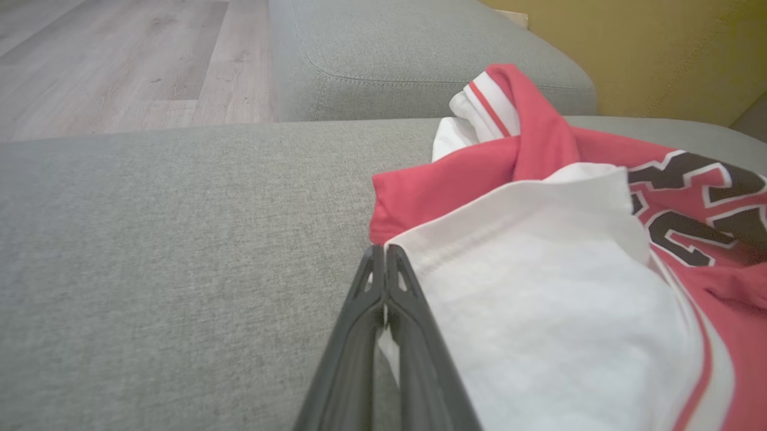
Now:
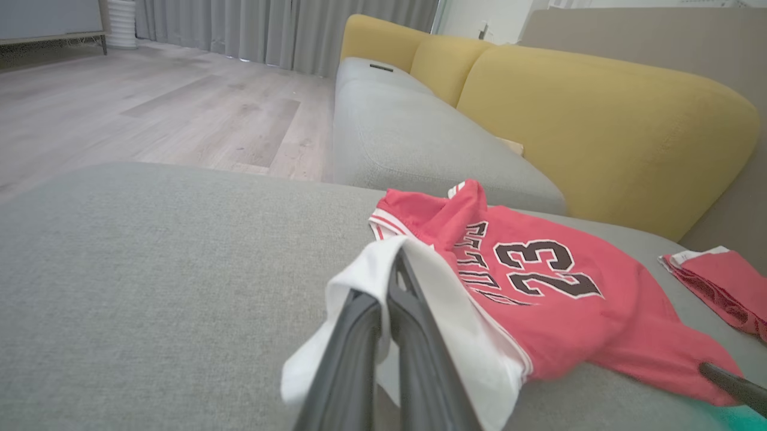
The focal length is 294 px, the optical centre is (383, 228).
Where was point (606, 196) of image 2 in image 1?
[653, 76]
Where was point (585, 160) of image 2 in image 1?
[623, 25]
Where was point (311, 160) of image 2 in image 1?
[252, 79]
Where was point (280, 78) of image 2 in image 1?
out of view
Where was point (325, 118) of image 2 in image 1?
[263, 19]
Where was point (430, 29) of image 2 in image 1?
out of view
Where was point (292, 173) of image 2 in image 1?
[229, 102]
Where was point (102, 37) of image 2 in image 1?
out of view
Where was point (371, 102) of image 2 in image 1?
out of view
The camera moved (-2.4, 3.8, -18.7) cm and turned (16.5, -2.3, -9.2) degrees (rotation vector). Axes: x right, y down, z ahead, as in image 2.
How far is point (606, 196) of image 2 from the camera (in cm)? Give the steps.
In image 1: (653, 76)
Lens distortion: too large to triangulate
Depth by eye ~ 70.2 cm
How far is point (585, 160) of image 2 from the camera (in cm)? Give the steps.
In image 1: (623, 25)
Lens distortion: too large to triangulate
Depth by eye ~ 75.9 cm
